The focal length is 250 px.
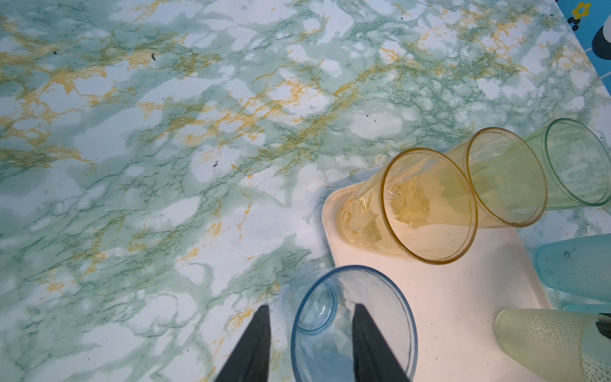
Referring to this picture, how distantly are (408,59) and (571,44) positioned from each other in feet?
1.442

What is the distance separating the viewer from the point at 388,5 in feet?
1.412

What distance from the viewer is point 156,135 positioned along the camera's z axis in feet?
0.970

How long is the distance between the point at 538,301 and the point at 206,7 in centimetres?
61.3

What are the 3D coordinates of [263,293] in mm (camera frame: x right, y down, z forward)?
(-46, 106, 285)

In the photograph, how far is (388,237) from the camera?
184mm

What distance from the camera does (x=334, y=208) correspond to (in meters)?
0.320

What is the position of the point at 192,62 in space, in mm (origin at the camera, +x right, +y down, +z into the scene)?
(-149, -160, 324)

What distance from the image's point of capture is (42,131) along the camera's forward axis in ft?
0.884

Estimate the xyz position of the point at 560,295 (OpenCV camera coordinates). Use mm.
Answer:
(370, 141, 370)

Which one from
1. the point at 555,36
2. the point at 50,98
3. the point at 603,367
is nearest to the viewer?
the point at 603,367

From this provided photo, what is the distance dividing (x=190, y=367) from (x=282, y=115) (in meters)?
0.283

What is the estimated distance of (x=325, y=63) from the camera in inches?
14.66

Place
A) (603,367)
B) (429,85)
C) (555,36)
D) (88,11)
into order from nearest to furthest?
(603,367) < (88,11) < (429,85) < (555,36)

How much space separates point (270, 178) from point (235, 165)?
45mm

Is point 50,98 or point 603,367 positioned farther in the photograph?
point 50,98

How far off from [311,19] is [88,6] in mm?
299

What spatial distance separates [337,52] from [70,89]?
0.349 metres

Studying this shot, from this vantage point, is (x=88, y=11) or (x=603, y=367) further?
(x=88, y=11)

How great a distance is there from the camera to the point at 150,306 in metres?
0.260

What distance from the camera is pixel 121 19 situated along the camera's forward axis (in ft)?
1.032

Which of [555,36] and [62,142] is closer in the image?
[62,142]

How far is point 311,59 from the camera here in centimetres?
36.8
